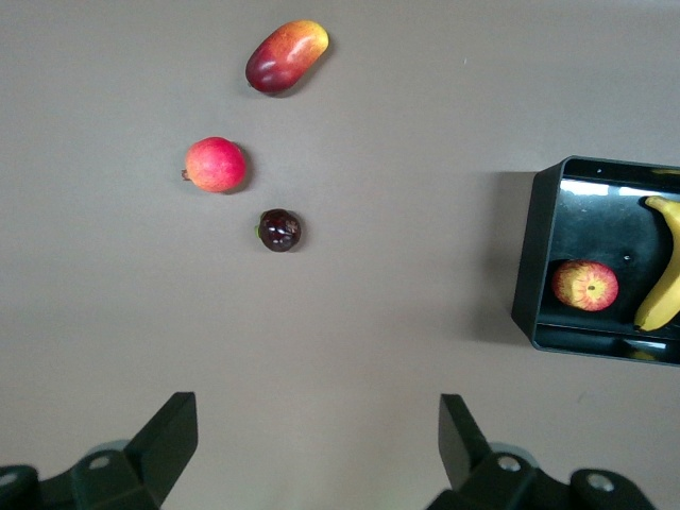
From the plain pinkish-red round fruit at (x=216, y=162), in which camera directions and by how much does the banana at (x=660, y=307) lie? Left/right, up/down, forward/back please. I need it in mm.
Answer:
Right: 607 mm, then down: 195 mm, then forward: 23 mm.
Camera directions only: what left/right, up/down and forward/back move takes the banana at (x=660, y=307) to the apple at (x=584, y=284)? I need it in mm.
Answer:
Left: 122 mm, then up: 34 mm, then back: 29 mm.
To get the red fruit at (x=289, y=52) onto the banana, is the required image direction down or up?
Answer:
Down.
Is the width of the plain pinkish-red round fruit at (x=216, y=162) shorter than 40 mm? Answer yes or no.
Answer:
No.
